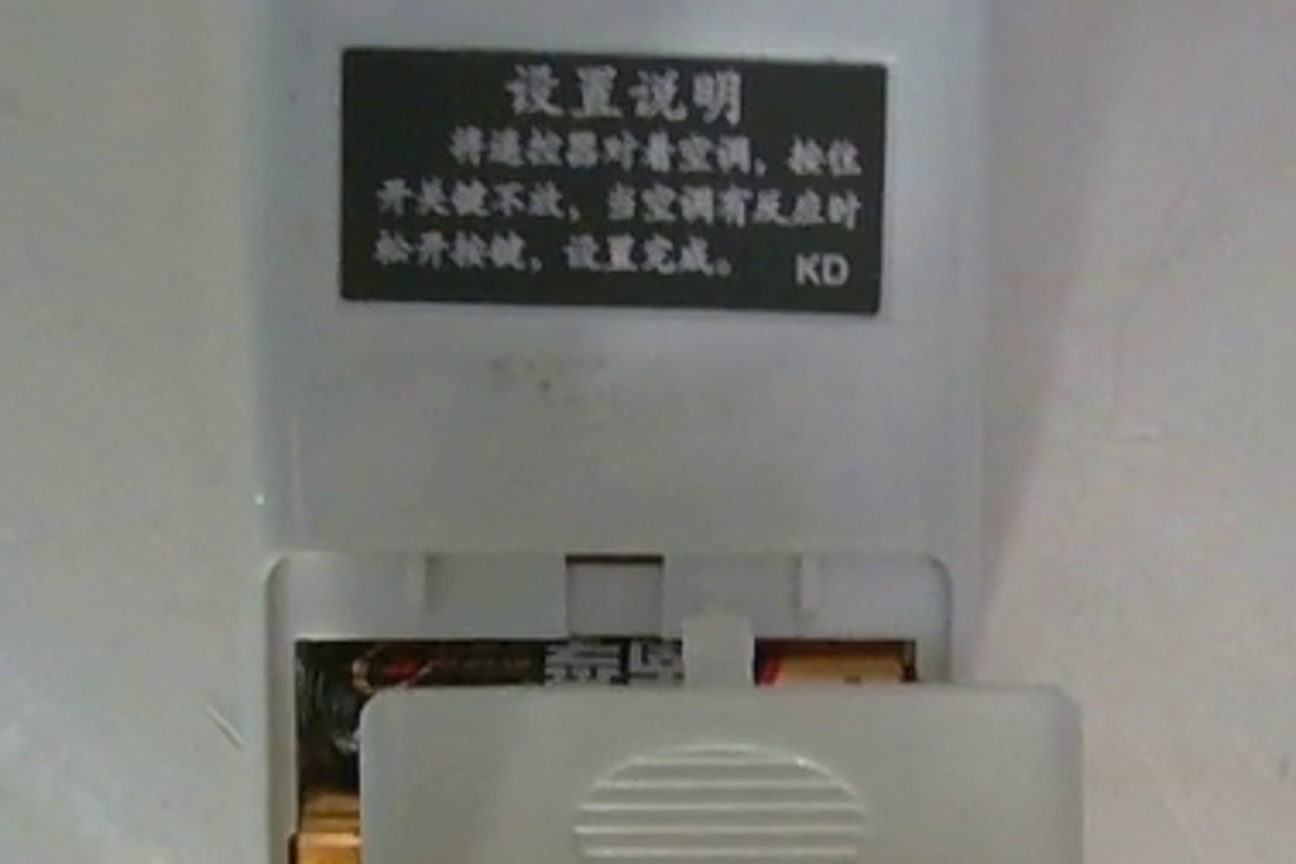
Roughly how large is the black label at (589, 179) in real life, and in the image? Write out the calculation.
True size ≈ 3.7 cm
Opposite edges: (344, 173), (882, 188)
Size in the image = √((882 − 344)² + (188 − 173)²) = 538 px
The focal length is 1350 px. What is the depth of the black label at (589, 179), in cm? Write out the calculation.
Depth = focal length × true size ÷ size in the image = 1350 × 3.7 ÷ 538 = 9.3 cm
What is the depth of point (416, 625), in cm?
9.5
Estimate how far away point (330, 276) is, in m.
0.09
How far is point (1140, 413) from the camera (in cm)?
11.5
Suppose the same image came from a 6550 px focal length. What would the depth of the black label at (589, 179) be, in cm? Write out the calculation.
Depth = focal length × true size ÷ size in the image = 6550 × 3.7 ÷ 538 = 45.0 cm
